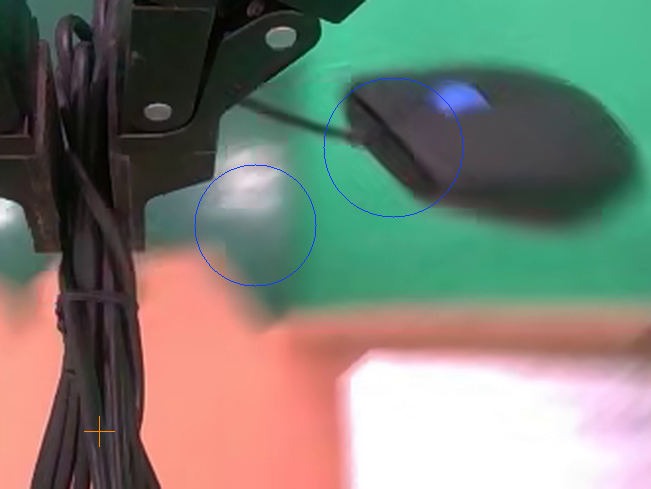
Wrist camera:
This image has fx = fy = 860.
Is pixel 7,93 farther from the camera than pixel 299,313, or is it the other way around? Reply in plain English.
It's pixel 299,313.
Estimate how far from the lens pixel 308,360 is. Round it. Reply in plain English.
Around 46 cm.
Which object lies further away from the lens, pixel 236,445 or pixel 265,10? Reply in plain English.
My answer is pixel 236,445.
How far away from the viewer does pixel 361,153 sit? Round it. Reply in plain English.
Maybe 45 cm.
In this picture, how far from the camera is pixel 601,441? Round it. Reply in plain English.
Estimated at 40 cm.
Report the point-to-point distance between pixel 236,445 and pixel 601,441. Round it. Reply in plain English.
The distance is about 16 cm.
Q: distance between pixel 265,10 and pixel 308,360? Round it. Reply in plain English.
~37 cm
